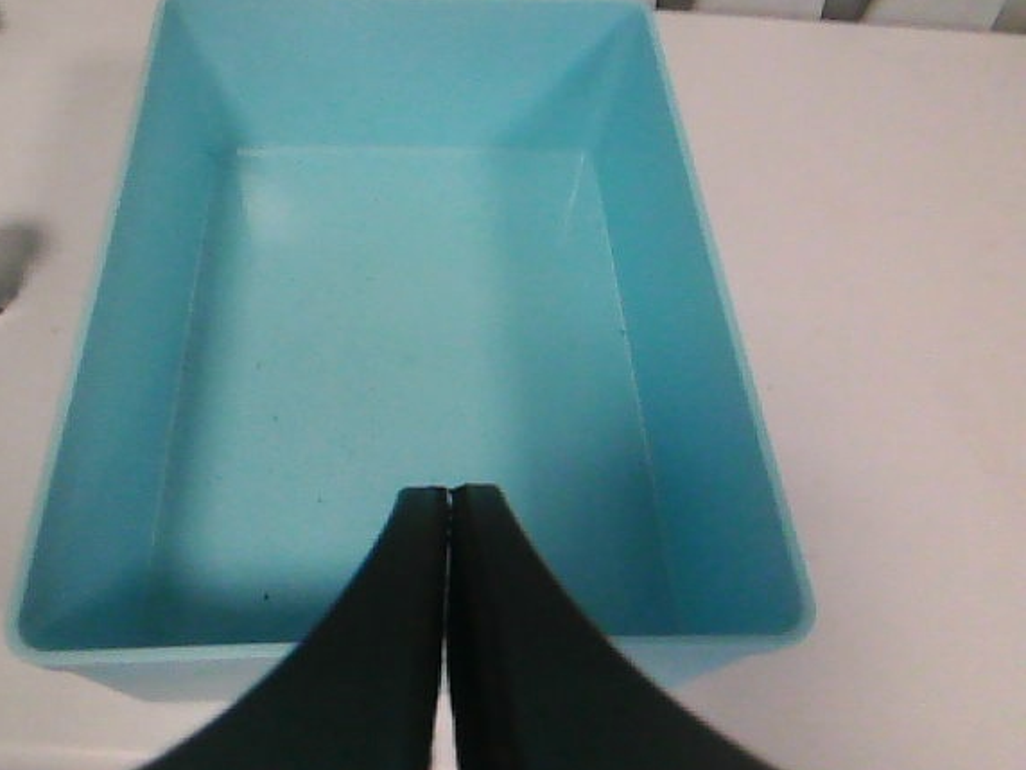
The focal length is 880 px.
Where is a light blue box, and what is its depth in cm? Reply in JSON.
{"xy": [409, 255], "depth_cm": 45.9}
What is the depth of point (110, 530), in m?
0.322
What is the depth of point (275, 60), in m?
0.454
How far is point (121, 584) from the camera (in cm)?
33.1
